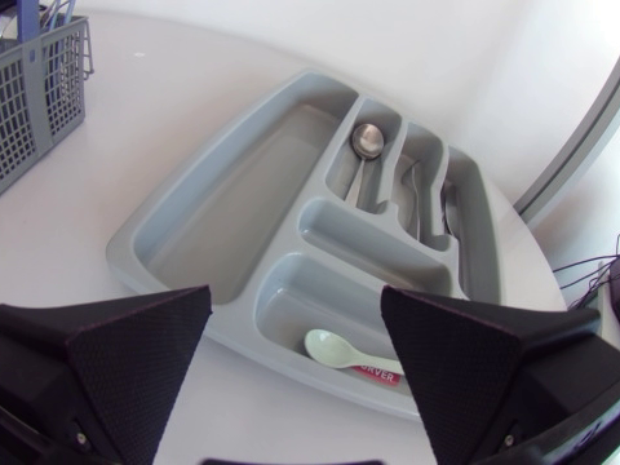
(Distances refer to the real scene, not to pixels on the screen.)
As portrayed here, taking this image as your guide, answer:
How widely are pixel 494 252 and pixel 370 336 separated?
0.161 meters

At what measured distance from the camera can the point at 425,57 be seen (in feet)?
1.739

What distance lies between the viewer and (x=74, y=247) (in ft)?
0.520

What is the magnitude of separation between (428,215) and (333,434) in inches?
9.08

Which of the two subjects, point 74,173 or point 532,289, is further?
point 532,289

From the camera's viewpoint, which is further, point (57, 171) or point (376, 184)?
point (376, 184)

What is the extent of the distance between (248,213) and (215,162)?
0.165 ft

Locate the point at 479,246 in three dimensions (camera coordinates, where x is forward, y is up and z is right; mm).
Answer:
(281, -17, 184)

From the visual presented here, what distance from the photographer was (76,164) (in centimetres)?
19.9

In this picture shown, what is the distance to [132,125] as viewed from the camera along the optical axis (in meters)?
0.256

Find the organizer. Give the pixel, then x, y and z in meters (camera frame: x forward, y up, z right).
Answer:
[208, 221], at (0.216, 0.008, -0.078)

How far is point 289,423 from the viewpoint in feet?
0.483

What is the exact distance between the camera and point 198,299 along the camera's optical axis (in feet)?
0.307

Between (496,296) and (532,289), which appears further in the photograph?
(532,289)

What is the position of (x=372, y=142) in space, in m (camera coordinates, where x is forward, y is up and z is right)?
(0.359, 0.114, 0.081)

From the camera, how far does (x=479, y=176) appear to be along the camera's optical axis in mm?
345

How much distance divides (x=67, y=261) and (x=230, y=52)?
0.492 m

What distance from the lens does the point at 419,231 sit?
0.931 feet
